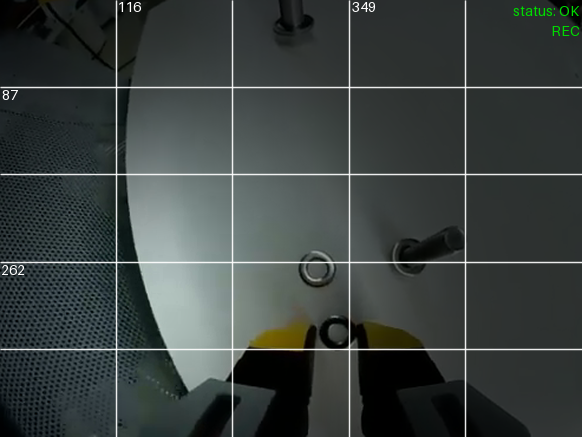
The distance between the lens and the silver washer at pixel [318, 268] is 5.2 in.
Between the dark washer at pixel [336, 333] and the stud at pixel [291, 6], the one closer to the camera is the dark washer.
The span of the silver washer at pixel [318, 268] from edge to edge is 0.8 in.
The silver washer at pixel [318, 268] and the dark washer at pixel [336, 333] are 1.5 in apart.
